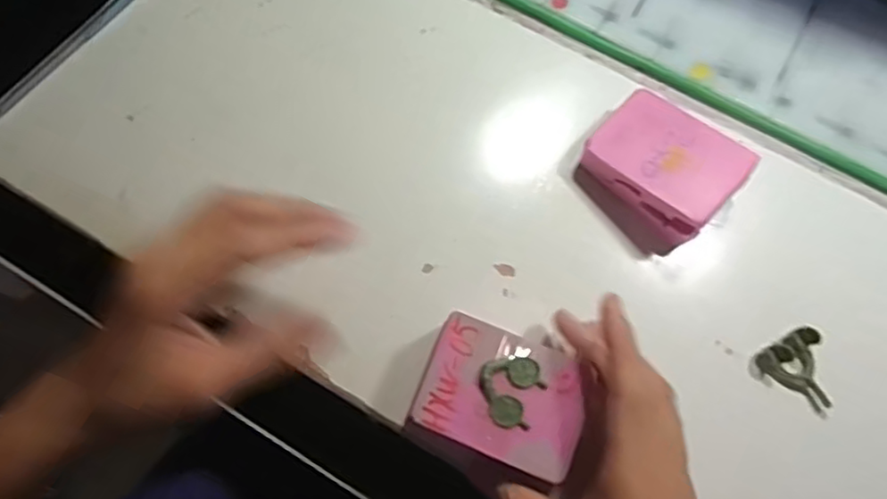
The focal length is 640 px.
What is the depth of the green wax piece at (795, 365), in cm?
34.4
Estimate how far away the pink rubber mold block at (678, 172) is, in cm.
36.1
